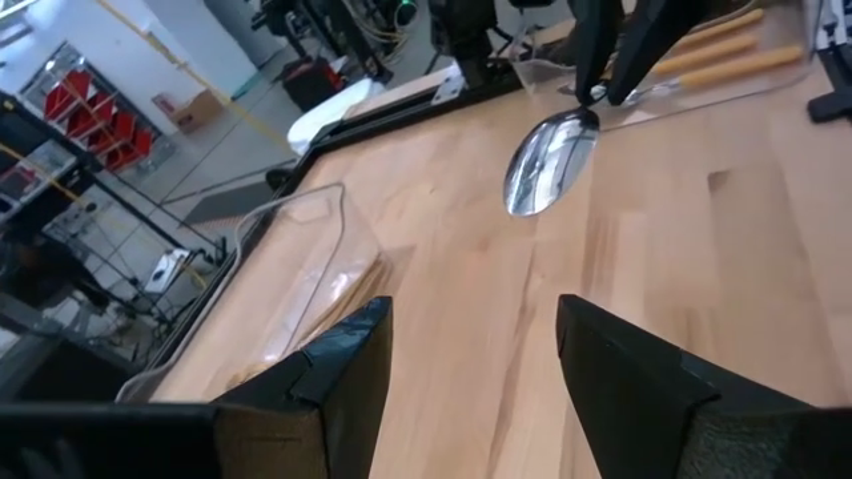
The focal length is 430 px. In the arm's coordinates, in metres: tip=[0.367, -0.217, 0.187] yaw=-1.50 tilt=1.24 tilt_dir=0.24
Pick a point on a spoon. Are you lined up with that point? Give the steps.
Spoon: pixel (554, 152)
Where the gripper would land if lowered straight down: below the image
Offset right in the image ≈ 0.036 m
Offset up in the image ≈ 0.101 m
Image right, in the arm's axes = (cos(yaw), sin(yaw)) = (cos(-1.50), sin(-1.50)) = (0.071, -0.997)
Image up, in the arm's axes = (-sin(yaw), cos(yaw)) = (0.997, 0.071)
Move = offset right × image right + offset up × image up = 0.036 × (0.071, -0.997) + 0.101 × (0.997, 0.071) = (0.103, -0.029) m
Goal = tip + move = (0.367, -0.217) + (0.103, -0.029) = (0.470, -0.246) m
Length of the move = √(0.103² + (-0.029)²) = 0.107 m
Lined up (within 0.02 m)? 0.107 ≥ 0.02, so no
